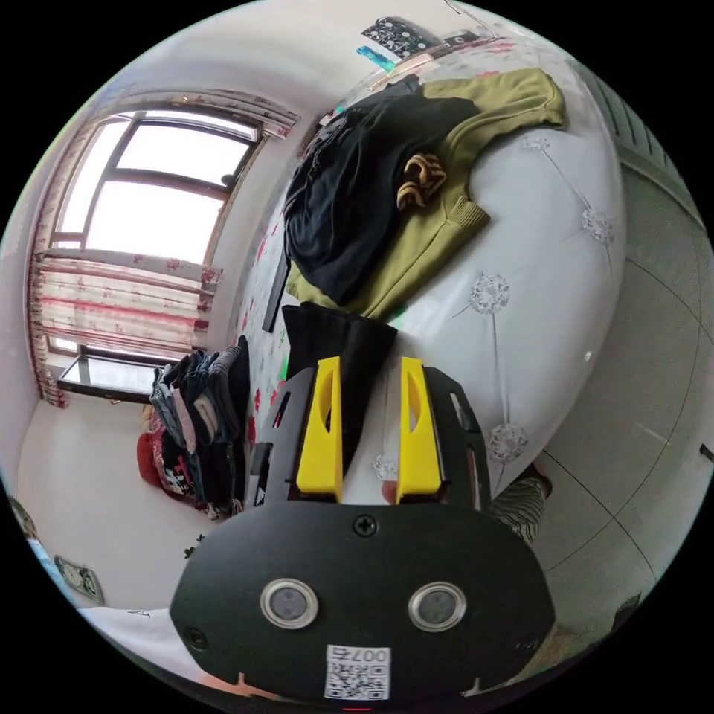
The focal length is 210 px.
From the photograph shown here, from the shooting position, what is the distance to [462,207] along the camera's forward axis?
160 mm

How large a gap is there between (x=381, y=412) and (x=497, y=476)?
14.0 cm

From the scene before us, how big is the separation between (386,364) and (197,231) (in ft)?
7.517

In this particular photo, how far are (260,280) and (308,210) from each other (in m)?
0.856

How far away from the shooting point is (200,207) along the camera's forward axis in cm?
129.6

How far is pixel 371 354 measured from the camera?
0.770ft

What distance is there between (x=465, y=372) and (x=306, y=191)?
0.459 metres

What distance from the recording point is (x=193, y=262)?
1.339 metres

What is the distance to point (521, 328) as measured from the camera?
13.1 cm

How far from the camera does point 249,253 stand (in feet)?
5.240

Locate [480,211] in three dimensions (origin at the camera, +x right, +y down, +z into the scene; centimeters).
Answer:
(11.6, -14.5, 14.7)

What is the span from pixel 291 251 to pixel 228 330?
1.858 m

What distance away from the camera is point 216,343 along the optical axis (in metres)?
1.851

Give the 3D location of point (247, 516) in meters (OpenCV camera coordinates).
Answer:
(-0.032, 0.043, 0.045)

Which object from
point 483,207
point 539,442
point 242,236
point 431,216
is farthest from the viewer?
point 242,236

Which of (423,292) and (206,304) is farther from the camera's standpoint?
(206,304)

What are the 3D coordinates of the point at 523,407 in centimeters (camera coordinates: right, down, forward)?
(12.6, 3.3, 12.9)

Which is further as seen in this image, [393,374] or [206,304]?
[206,304]

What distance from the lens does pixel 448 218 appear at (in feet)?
0.576

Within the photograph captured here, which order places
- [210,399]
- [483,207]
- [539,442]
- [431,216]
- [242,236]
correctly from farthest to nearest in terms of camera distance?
[242,236], [210,399], [431,216], [483,207], [539,442]

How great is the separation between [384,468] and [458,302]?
19.1 cm

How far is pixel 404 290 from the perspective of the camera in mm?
221
